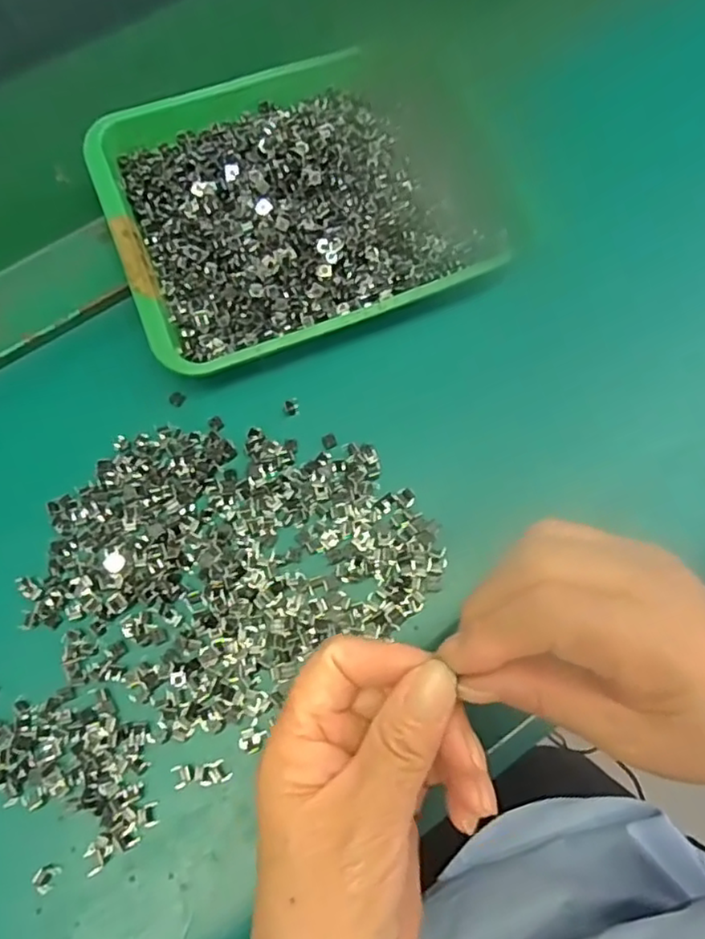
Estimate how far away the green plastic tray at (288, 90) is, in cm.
35.2
